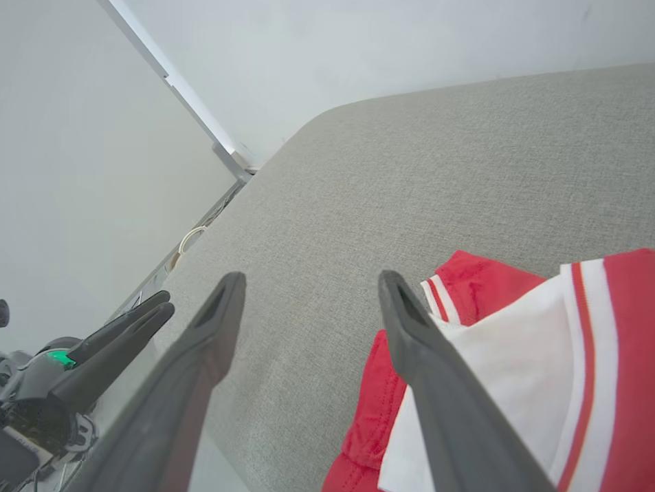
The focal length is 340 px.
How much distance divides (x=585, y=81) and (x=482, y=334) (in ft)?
1.00

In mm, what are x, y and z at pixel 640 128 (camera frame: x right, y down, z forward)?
(229, -86, 241)

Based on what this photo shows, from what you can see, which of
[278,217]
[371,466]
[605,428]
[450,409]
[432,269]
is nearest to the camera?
[450,409]

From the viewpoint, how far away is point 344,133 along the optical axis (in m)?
0.51

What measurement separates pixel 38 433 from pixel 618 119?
1.491ft

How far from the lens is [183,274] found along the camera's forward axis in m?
0.51

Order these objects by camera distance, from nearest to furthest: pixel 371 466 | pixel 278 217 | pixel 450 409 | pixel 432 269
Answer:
pixel 450 409 → pixel 371 466 → pixel 432 269 → pixel 278 217

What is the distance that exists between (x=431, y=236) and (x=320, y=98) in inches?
21.66

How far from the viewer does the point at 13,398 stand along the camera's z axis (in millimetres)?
182

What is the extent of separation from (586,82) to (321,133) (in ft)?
1.18

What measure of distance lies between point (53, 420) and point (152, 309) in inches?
3.29

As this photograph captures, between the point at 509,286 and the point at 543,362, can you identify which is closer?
the point at 543,362

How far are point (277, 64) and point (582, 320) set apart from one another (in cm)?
73.3

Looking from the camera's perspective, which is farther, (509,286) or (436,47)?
(436,47)

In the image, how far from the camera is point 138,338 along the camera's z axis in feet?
0.73

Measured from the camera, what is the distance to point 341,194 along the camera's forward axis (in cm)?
39.6

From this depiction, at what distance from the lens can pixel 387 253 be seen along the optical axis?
0.967ft

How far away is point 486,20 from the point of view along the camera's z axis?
0.45 meters

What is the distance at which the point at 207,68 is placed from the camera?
842mm

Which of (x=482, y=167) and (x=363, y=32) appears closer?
(x=482, y=167)

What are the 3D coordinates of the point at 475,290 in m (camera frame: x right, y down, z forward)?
(0.094, 0.028, 0.216)

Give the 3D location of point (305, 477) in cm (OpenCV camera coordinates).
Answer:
(-1.5, 15.8, 22.7)

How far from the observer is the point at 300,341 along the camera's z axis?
0.971 ft
